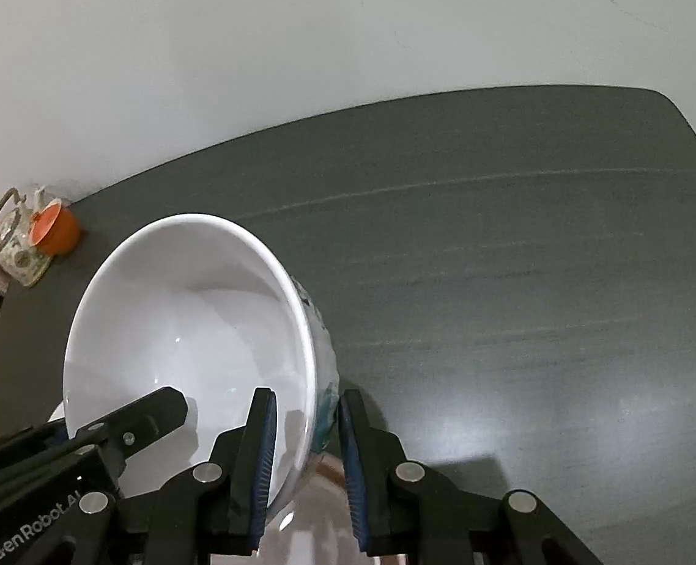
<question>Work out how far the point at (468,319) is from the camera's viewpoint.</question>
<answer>9.9 in.</answer>
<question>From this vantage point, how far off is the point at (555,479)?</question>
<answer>7.3 in.</answer>
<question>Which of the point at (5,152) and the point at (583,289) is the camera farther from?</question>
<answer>The point at (5,152).</answer>
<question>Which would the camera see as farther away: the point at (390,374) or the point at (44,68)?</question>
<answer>The point at (44,68).</answer>
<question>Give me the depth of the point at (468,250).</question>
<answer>10.9 in.</answer>
